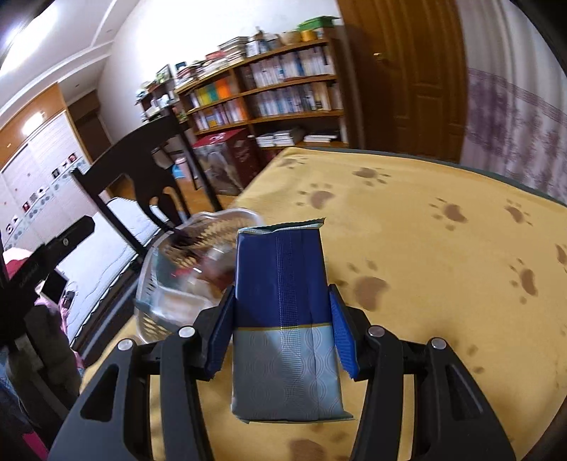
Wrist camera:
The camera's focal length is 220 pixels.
Farther one, point (422, 110) or point (467, 268)?
Point (422, 110)
camera to point (132, 221) distance pls
About 52.0 inches
From where this photo was taken, how far away is point (111, 224)?
About 19.4 inches
